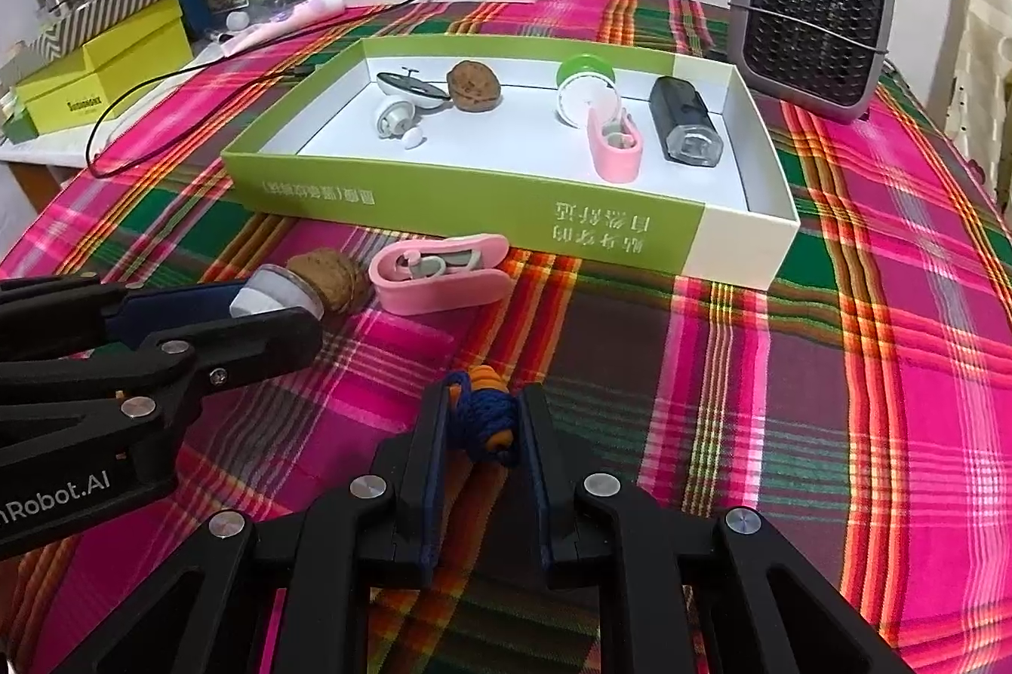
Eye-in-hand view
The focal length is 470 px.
**Suppose the image is cut in two down the middle and only the right piece is saved. Is the part of the yellow-green box at x=155, y=35 in the saved piece?**
no

**Which direction, left or right, is a sideways-moving arm going if it passes over the pink clip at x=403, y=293 before the grey heater?**
right

**After applying np.flipud to the image, which would appear lower, the pink clip or the grey heater?**
the grey heater

**Stitching this image onto the right end of a panorama, would the yellow-green box at x=155, y=35 sit nearer the stitch line than the far edge?**
yes

**In standard image coordinates, where y grows downward, which of the grey heater or the pink clip has the larger y value?**
the pink clip

**In image terms, which way, right or left, should the gripper shift to go from the grey heater over to the pink clip?**
left

